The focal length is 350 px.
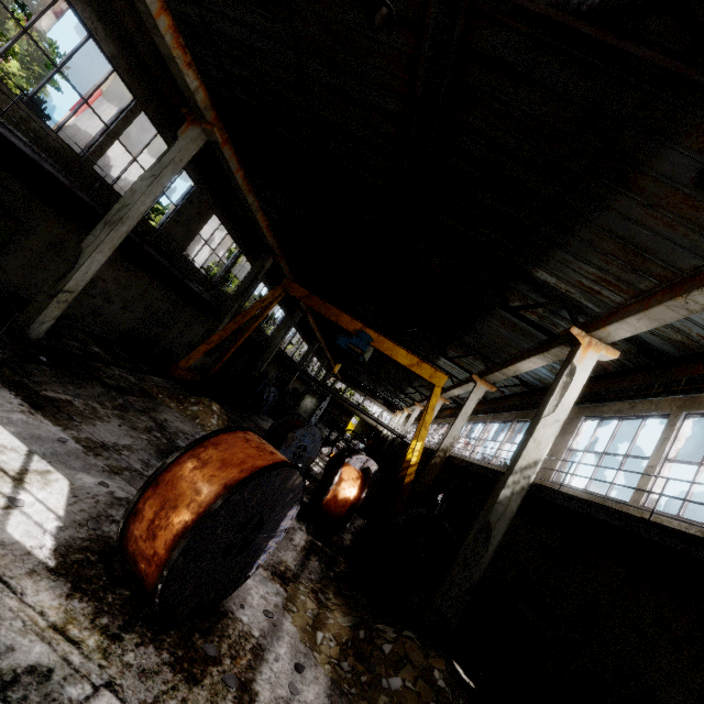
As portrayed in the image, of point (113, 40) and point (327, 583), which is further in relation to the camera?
point (113, 40)

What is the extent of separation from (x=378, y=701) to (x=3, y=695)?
4193mm

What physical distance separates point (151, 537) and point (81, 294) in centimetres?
1334

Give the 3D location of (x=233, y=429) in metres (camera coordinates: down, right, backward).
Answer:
(1.00, -1.53, -4.55)

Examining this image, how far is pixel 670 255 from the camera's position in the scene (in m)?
7.54

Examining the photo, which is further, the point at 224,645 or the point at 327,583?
the point at 327,583

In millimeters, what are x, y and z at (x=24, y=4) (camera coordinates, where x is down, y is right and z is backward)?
(-14196, -13386, -14398)

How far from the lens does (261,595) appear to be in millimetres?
5359

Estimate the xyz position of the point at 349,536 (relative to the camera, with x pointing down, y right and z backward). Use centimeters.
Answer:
(558, -8, -1066)

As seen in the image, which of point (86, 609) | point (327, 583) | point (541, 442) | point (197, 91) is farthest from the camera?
point (197, 91)

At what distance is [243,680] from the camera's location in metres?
3.81

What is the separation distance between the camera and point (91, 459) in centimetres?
595

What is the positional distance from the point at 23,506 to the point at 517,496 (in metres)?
8.57

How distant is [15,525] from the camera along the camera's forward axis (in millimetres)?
3854

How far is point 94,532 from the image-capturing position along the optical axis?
175 inches

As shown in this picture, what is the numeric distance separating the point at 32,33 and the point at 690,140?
23.9 m

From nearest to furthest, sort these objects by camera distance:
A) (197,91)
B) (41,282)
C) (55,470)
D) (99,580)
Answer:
(99,580), (55,470), (197,91), (41,282)

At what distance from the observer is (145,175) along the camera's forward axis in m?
9.93

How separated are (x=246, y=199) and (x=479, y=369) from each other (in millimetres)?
15433

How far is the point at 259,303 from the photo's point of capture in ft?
55.3

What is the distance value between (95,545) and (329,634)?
358 cm

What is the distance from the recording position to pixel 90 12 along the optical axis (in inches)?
358

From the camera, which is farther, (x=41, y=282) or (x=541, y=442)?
(x=41, y=282)
